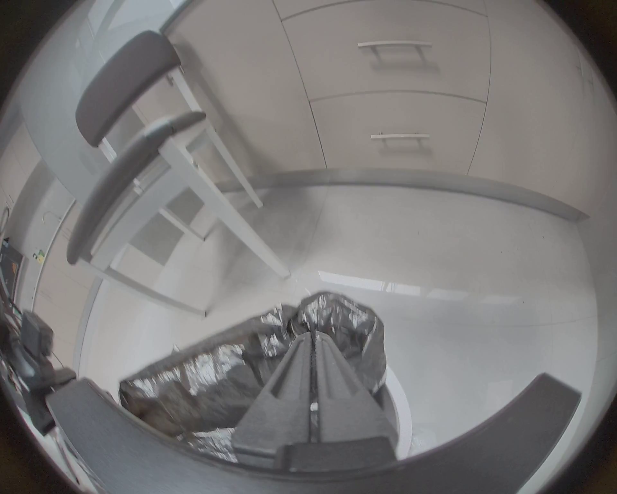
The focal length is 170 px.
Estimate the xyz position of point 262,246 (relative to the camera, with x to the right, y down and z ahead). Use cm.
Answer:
(-10.1, 0.0, 35.7)

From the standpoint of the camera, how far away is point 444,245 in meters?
0.387

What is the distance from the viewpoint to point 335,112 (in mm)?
361

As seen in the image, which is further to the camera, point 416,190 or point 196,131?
point 416,190

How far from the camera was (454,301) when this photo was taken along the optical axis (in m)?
0.308

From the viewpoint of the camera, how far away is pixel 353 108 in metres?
0.339

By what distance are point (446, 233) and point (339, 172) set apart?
42.1cm

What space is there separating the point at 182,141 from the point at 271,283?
0.413m

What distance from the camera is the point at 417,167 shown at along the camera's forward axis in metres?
0.410

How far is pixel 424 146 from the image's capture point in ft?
1.153

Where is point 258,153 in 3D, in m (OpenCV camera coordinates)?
(-0.186, -0.342, 0.549)

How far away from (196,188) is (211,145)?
1.701 ft

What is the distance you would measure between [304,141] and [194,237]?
617 millimetres

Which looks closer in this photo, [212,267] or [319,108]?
[319,108]

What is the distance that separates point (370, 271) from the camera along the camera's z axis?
0.421 metres

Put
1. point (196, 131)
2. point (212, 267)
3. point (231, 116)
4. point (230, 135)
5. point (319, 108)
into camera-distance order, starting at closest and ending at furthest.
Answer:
point (196, 131) < point (319, 108) < point (231, 116) < point (230, 135) < point (212, 267)

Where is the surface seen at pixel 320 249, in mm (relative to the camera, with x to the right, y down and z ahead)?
(36, 9, 502)

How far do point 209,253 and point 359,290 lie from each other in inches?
23.94

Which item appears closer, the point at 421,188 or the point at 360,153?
the point at 360,153

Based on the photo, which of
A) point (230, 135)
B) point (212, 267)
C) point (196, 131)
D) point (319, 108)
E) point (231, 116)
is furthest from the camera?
point (212, 267)

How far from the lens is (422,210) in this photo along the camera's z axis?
0.467 m

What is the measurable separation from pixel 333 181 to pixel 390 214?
0.270 meters

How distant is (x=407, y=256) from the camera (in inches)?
16.07
